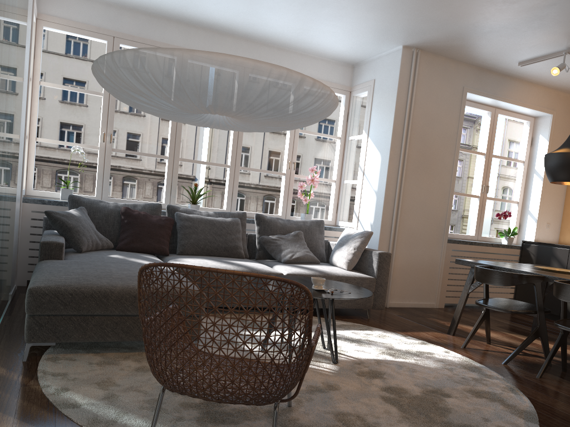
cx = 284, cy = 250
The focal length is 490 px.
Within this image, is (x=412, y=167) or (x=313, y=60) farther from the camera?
(x=313, y=60)

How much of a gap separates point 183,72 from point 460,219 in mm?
59121

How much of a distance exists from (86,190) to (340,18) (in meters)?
57.3

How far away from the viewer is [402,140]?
5291 mm

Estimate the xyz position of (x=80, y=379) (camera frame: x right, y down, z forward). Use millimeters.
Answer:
(-1007, 637, 2429)

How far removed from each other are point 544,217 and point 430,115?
2.24 metres

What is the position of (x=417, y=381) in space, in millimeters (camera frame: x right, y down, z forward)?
(789, 784, 2938)

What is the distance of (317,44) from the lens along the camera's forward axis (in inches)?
213

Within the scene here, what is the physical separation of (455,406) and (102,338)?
1.95 metres

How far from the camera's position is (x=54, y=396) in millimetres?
2200

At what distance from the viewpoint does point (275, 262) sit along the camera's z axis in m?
4.76

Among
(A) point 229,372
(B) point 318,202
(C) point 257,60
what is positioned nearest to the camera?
(A) point 229,372

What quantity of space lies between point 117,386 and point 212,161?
54.2 metres

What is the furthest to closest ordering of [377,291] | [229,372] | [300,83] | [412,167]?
[412,167] > [377,291] > [300,83] > [229,372]

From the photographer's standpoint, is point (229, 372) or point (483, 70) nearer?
point (229, 372)

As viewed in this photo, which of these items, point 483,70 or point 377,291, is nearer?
point 377,291

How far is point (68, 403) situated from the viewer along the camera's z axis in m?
2.13

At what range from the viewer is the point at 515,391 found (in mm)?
2968

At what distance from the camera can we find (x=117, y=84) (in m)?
2.65

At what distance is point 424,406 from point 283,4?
12.0 ft

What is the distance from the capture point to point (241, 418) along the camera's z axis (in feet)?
7.13

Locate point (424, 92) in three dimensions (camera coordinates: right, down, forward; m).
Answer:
(1.52, -1.72, 5.34)

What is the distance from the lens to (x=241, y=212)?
506 centimetres
